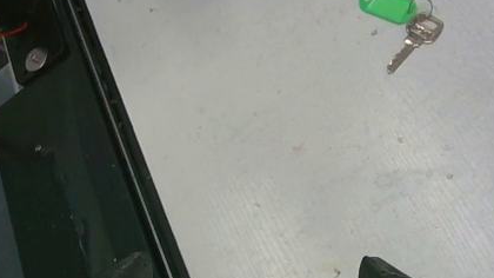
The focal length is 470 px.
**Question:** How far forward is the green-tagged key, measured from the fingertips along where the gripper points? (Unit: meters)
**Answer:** 0.278 m

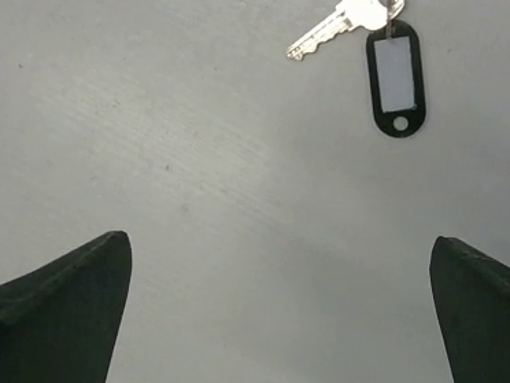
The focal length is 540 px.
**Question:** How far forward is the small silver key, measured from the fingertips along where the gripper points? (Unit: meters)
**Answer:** 0.115 m

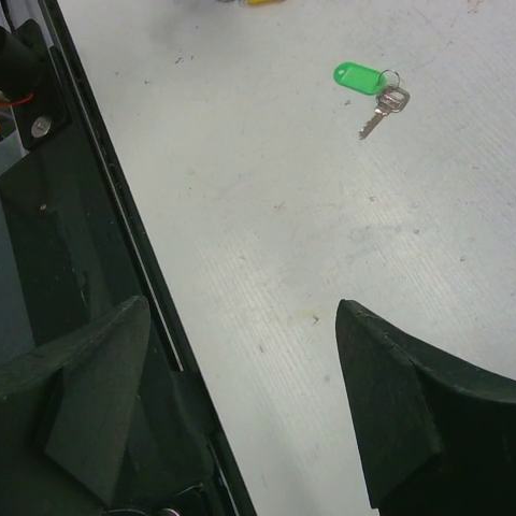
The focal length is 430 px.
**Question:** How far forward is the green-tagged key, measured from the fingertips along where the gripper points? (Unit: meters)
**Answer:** 0.277 m

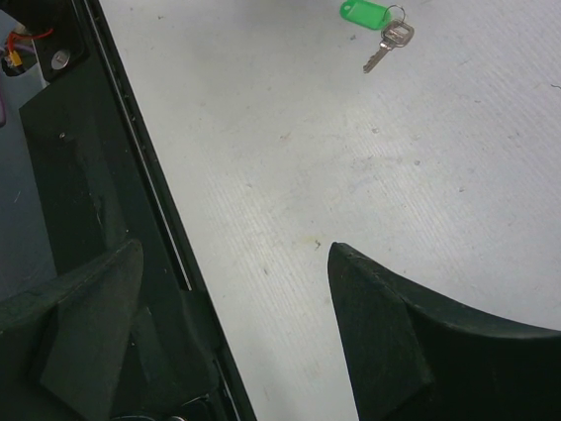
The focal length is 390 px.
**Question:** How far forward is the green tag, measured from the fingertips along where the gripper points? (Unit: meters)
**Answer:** 0.280 m

